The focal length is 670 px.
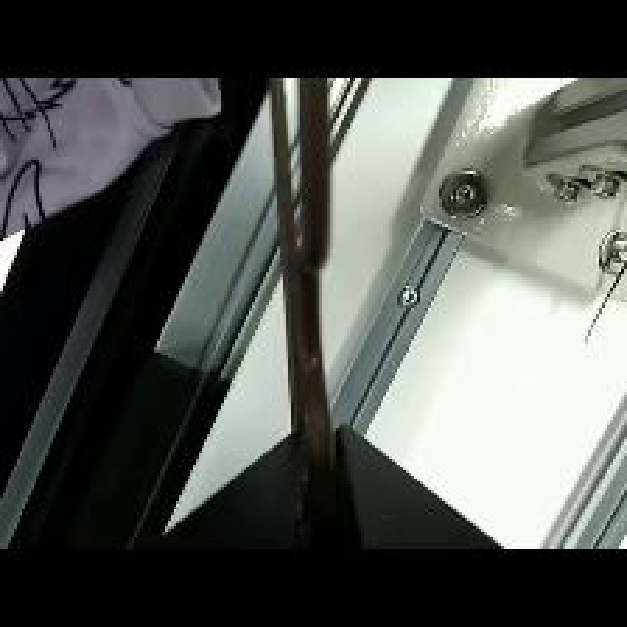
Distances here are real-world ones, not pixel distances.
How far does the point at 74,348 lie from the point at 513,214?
0.21 m

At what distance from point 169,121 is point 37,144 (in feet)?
0.18

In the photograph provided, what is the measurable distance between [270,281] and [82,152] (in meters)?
0.10

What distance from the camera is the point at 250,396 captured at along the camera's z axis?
12.11 inches

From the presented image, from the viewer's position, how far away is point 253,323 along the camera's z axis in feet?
1.02

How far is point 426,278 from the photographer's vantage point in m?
0.29

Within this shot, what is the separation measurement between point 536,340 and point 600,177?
0.254 ft

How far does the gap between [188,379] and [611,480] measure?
200mm

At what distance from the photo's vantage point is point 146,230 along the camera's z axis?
0.30m

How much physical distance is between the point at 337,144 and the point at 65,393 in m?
0.17

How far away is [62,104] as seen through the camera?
278 mm

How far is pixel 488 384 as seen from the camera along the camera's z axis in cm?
30.3

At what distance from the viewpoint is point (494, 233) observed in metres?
0.28

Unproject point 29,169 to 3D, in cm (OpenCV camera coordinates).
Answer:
(-11.3, -6.7, 28.6)

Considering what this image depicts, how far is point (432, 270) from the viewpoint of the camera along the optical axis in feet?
0.95

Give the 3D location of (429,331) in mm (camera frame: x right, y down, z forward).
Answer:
(60, 3, 299)

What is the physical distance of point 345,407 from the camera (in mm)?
307

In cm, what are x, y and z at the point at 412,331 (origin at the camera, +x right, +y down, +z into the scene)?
(5.3, 0.3, 29.8)
